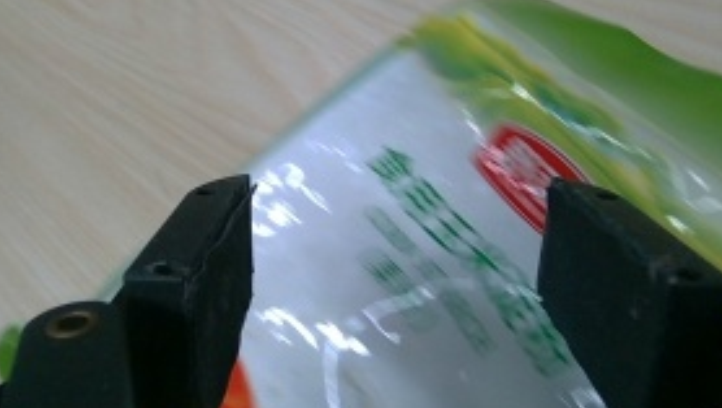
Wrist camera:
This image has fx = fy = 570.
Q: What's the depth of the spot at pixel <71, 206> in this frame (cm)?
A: The spot at pixel <71, 206> has a depth from the camera of 20.8 centimeters.
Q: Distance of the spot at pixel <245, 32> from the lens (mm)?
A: In camera coordinates, the spot at pixel <245, 32> has a depth of 220 millimeters.
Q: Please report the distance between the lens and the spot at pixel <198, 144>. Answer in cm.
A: The distance between the lens and the spot at pixel <198, 144> is 20.6 centimeters.
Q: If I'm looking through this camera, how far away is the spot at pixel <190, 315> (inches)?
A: The estimated depth of the spot at pixel <190, 315> from the camera is 2.7 inches.
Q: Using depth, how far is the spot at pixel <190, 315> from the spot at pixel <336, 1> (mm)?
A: Going straight from the spot at pixel <190, 315> to the spot at pixel <336, 1> covers 175 millimeters.
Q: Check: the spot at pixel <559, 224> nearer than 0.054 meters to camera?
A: no
